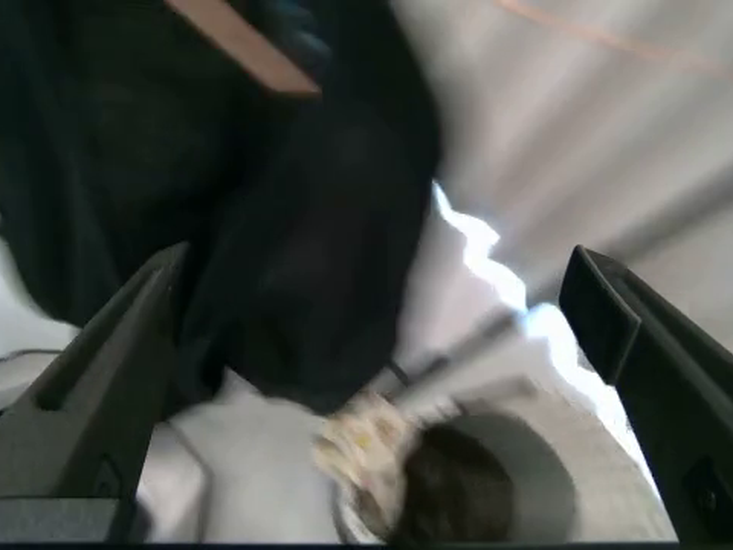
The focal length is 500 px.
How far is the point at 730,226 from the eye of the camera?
1043mm

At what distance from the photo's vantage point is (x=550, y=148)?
135.8 cm

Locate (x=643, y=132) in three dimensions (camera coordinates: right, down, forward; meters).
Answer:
(0.630, -0.326, 1.143)

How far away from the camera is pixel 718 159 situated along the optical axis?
1.055m

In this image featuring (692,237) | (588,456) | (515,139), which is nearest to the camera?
(588,456)

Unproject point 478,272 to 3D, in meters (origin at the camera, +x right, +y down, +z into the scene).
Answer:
(0.323, -0.008, 1.448)

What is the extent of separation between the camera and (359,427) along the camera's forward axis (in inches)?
27.07

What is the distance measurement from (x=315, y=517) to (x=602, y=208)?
1032 millimetres

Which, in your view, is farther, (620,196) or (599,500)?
(620,196)

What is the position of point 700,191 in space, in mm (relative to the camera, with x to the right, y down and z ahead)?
(721, -181, 1091)

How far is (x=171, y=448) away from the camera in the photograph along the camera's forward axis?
2.571ft

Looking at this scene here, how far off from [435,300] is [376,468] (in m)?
0.735

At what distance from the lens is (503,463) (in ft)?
3.401

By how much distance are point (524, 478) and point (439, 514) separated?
23.0 cm

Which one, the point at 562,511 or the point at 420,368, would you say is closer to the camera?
the point at 562,511

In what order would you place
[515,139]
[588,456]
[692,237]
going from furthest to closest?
[515,139]
[692,237]
[588,456]

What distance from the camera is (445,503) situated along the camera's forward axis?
1126mm

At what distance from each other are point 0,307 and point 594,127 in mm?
1410

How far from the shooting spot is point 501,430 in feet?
3.203

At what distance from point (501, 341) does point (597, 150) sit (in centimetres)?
55.0

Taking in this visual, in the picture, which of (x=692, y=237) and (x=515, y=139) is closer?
(x=692, y=237)

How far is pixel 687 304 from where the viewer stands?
1.198 metres

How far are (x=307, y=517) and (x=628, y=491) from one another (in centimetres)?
61.8
